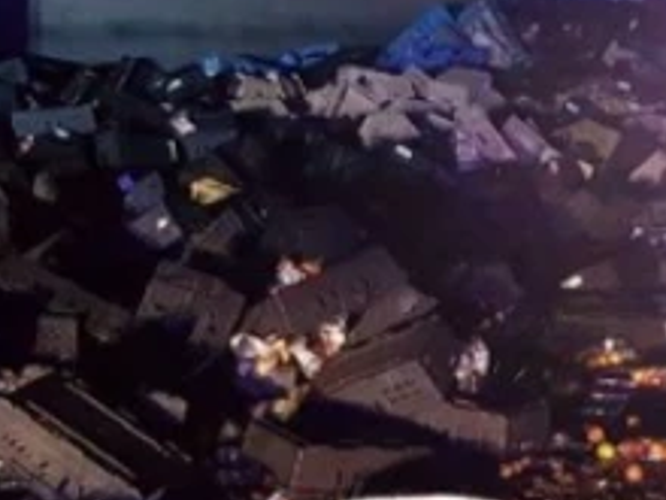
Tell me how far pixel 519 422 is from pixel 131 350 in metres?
2.43

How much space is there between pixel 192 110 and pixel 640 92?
5622mm

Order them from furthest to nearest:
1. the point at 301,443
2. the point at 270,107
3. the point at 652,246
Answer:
the point at 270,107
the point at 652,246
the point at 301,443

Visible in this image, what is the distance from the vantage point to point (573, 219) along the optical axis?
471 inches

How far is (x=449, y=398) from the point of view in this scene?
7.78m

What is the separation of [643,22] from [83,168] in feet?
30.8

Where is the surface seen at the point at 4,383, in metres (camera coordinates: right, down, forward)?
(-1.71, 0.71, 8.04)

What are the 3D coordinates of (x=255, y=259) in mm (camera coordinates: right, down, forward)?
(-501, 65, 9974)

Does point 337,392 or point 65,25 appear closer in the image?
point 337,392

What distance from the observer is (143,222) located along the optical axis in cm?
1063

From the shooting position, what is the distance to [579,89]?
1587 centimetres

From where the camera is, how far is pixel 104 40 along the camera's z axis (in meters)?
14.6

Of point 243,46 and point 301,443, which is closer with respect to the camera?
point 301,443

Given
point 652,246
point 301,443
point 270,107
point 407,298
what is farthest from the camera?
point 270,107

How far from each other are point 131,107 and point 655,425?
6.12 meters

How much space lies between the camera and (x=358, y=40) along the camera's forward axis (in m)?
17.1

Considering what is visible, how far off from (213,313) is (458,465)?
208 cm

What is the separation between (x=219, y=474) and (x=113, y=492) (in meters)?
0.67

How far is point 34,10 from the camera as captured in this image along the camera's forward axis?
14.3m

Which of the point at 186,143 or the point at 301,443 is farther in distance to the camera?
the point at 186,143

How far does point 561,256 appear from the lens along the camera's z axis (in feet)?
37.6

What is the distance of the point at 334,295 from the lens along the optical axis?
8.94 metres

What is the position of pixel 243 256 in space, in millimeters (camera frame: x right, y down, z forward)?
(-583, 45, 10024)
